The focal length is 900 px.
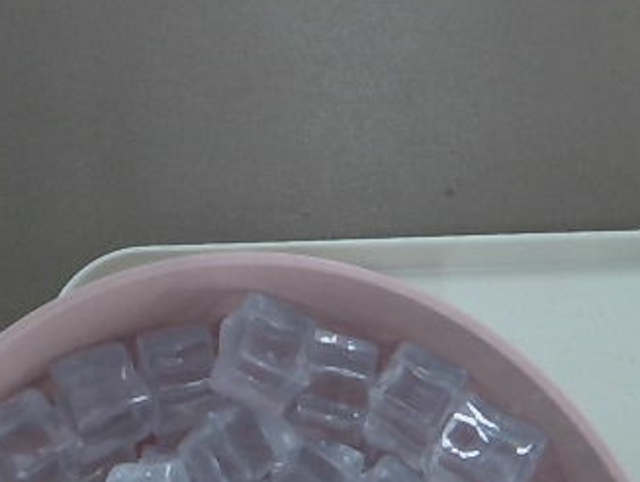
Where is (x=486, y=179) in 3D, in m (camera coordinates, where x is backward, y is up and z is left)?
(-0.352, 0.024, -0.063)

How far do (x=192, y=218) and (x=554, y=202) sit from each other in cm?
13.6

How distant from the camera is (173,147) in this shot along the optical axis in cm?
34.9

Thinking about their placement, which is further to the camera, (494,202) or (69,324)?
(494,202)

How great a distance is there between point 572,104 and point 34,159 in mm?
212

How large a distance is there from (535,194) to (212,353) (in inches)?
6.15

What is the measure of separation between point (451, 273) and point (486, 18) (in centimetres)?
11.1

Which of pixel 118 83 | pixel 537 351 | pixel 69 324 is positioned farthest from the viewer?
pixel 118 83

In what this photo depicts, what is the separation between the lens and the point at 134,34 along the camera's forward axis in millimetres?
363

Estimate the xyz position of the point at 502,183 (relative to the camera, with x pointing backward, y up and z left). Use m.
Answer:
(-0.352, 0.022, -0.069)

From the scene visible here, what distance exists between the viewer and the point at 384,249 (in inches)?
13.20

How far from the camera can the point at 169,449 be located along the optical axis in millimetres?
252

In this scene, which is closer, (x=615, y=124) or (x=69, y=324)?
(x=69, y=324)

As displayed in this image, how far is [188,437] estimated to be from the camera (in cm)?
24.9

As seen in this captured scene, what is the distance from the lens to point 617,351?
13.06 inches

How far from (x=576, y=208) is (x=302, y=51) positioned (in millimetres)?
122

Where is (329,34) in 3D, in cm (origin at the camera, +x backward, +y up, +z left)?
(-36.8, 8.4, -0.4)

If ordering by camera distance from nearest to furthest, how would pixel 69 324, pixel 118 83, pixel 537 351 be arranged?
1. pixel 69 324
2. pixel 537 351
3. pixel 118 83

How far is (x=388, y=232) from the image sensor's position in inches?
13.51

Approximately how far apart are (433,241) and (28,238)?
0.151 meters

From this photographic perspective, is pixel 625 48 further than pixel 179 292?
Yes

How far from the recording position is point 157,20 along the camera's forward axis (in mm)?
366

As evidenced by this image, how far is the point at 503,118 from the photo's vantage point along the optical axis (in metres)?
0.361
